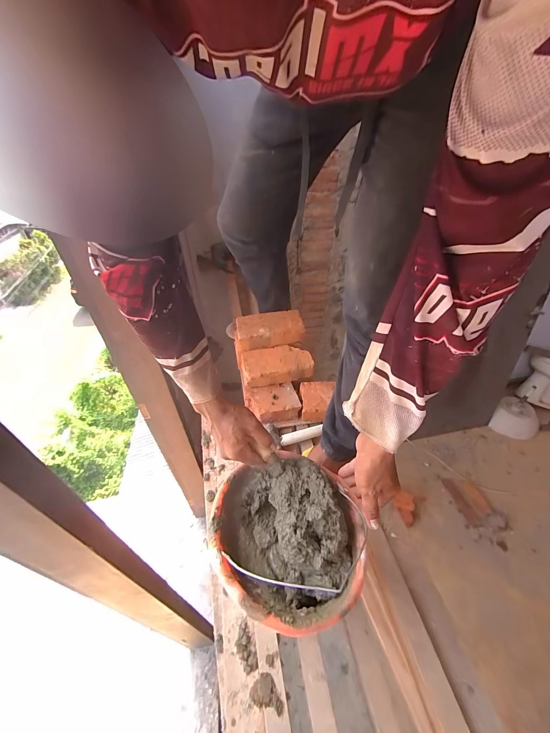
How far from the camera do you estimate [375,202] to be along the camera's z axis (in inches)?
15.13

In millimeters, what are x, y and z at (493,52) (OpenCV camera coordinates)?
(118, -169, 155)

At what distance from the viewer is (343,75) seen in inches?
9.26

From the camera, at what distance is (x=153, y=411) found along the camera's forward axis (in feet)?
3.595

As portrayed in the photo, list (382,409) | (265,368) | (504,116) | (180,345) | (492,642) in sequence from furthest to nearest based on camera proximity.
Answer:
(492,642) → (265,368) → (180,345) → (382,409) → (504,116)

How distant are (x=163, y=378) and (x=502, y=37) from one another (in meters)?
1.026

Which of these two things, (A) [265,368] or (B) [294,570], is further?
(A) [265,368]

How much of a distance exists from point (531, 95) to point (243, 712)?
718 mm

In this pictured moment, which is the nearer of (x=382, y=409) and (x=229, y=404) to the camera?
(x=382, y=409)

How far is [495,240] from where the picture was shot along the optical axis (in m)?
0.208

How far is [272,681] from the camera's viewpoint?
426 mm

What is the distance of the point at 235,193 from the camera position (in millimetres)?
638

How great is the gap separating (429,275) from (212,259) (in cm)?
143.3

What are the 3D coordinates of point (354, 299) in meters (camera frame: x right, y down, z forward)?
(0.122, -0.103, 0.442)

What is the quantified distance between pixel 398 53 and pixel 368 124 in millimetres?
213

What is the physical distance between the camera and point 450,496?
233.9 centimetres

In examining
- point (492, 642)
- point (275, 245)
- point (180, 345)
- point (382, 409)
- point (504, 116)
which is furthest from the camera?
point (492, 642)

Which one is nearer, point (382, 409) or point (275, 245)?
point (382, 409)

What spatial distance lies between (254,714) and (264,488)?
300 millimetres

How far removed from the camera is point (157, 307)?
0.373m

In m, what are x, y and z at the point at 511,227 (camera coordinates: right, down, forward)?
(0.165, -0.097, 0.201)

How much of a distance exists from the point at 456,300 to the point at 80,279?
842 millimetres
